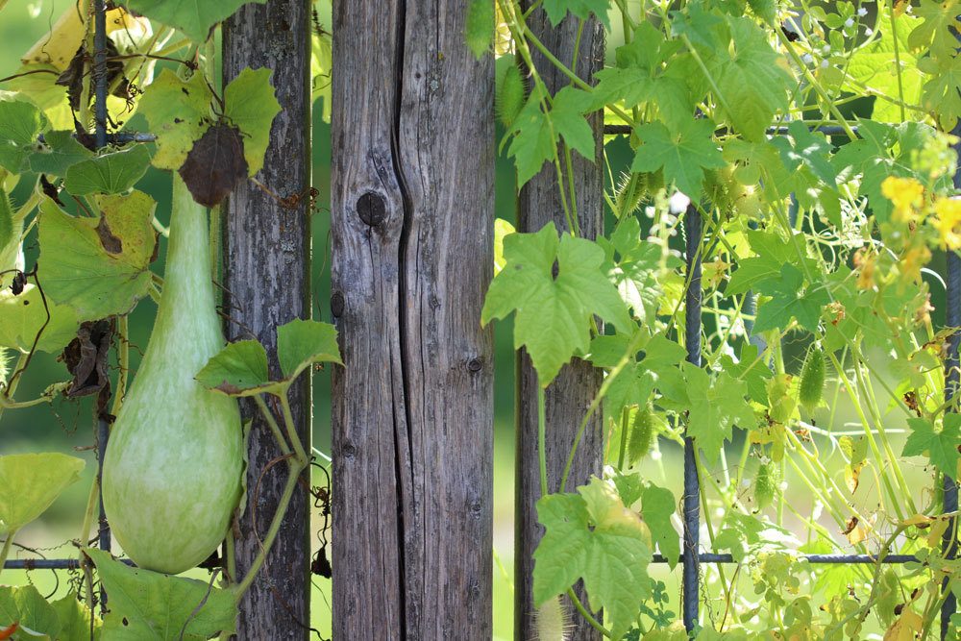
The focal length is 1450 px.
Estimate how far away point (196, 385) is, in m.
0.738
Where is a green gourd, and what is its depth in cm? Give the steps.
Position in the image: (175, 419)
Endpoints: (166, 572), (181, 180)
Span in pixels = √((181 - 166)² + (572 - 180)²) = 392 px
True span ≈ 20.0 cm
Distance = focal length × true span / span in pixels = 1450 × 20.0 / 392 = 74.0 cm
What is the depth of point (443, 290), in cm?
76.6
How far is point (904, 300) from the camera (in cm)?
77.1
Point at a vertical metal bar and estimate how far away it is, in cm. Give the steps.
Position in the image: (690, 461)
Endpoints: (690, 628), (693, 205)
Span in pixels = √((693 - 690)² + (628 - 205)²) = 423 px
True span ≈ 24.4 cm
Distance = focal length × true span / span in pixels = 1450 × 24.4 / 423 = 83.6 cm
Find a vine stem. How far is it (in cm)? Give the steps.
Position in the image: (287, 493)
Endpoints: (239, 601), (285, 391)
Span in pixels = √((285 - 239)² + (601 - 391)²) = 215 px
True span ≈ 11.3 cm
Distance = focal length × true span / span in pixels = 1450 × 11.3 / 215 = 76.2 cm
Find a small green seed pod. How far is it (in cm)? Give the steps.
Position in the image: (508, 91)
Endpoints: (508, 56), (508, 128)
Span in pixels = 128 - 56 = 72 px
True span ≈ 3.8 cm
Distance = focal length × true span / span in pixels = 1450 × 3.8 / 72 = 76.5 cm
